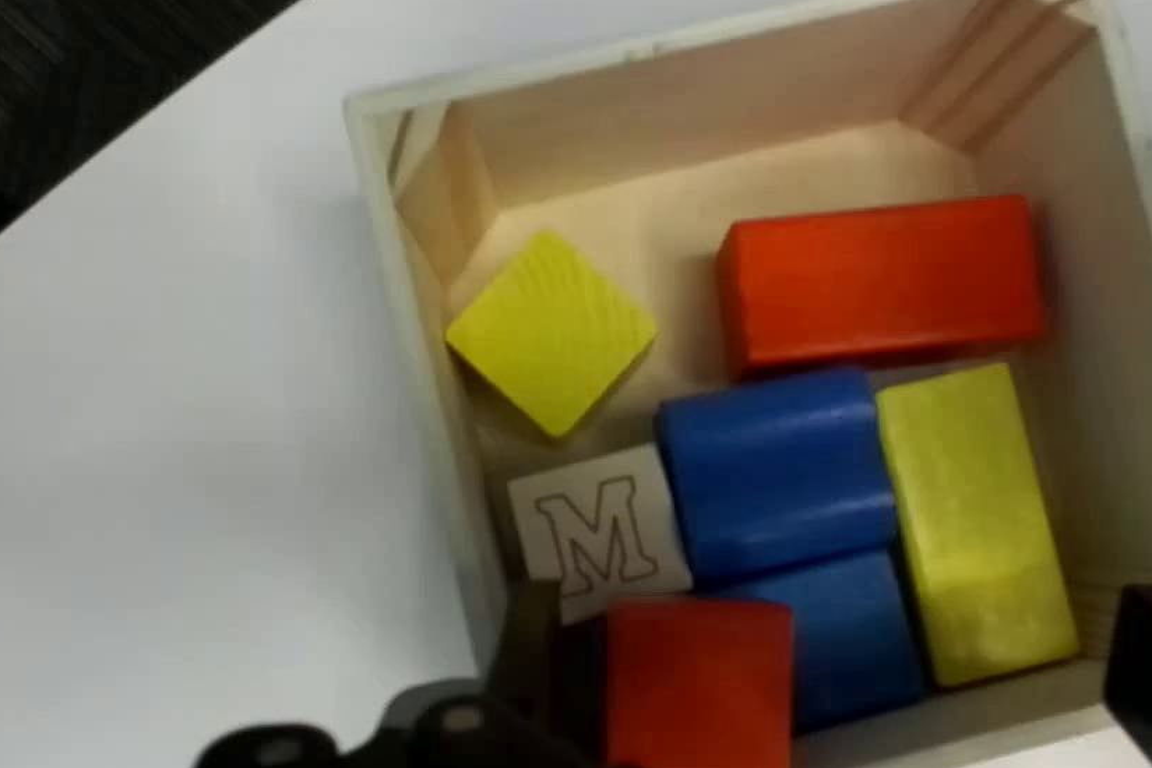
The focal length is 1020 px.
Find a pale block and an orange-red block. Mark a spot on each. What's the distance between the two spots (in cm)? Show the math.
Pale block: pixel (598, 532), depth ≈ 19.7 cm
Orange-red block: pixel (700, 690), depth ≈ 16.6 cm
Offset in the image plane ≈ 3.0 cm
Depth offset = 19.7 - 16.6 = 3.1 cm
Straight-line distance = √(offset in the image plane² + depth offset²) = √(3.0² + 3.1²) = 4.3 cm
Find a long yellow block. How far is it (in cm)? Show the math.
Location: (978, 525)
Opposite edges: (937, 375), (1008, 673)
Size in the image = √((1008 - 937)² + (673 - 375)²) = 306 px
Actual size ≈ 5.9 cm
Distance = focal length × actual size / size in the image = 1020 × 5.9 / 306 = 19.7 cm
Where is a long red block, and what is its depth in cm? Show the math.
Location: (881, 279)
Opposite edges: (874, 208), (890, 367)
Size in the image = √((890 - 874)² + (367 - 208)²) = 160 px
Actual size ≈ 3.1 cm
Distance = focal length × actual size / size in the image = 1020 × 3.1 / 160 = 19.8 cm
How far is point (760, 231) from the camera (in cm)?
19.9
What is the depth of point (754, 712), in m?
0.166
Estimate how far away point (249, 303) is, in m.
0.227
